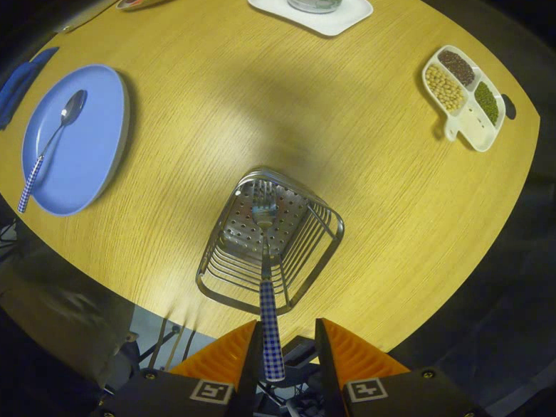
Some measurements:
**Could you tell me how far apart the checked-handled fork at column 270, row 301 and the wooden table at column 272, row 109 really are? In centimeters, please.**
Around 20.2 centimeters.

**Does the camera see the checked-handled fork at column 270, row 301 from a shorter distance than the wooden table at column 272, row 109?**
Yep.

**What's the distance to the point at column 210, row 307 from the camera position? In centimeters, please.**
Around 28.1 centimeters.

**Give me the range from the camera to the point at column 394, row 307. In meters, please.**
Around 0.310 meters.

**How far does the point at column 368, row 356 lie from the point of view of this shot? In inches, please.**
Around 3.2 inches.

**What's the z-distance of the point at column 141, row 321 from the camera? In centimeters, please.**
Around 117.2 centimeters.

